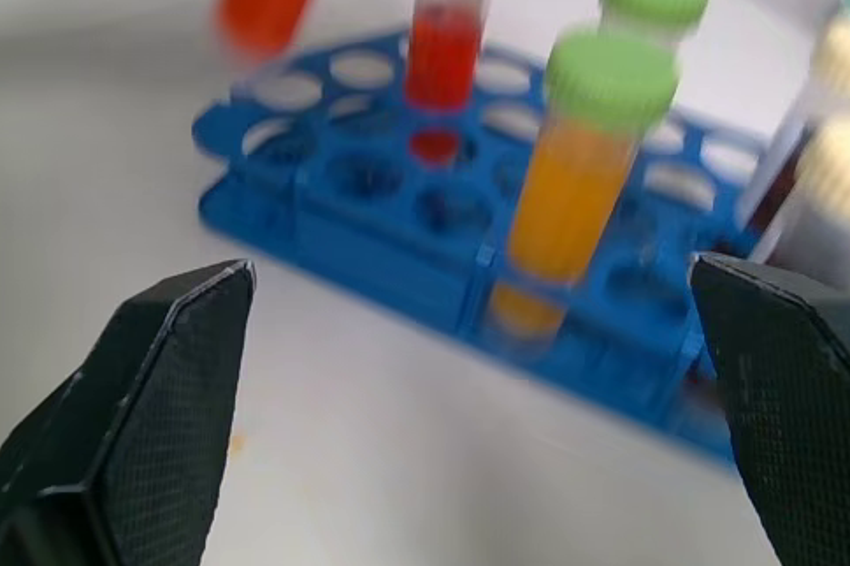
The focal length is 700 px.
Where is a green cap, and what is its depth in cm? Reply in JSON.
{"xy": [610, 79], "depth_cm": 17.9}
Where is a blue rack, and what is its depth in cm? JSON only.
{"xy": [324, 187], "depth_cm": 25.1}
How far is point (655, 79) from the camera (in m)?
0.181
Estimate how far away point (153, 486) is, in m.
0.066
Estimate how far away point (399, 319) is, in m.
0.266
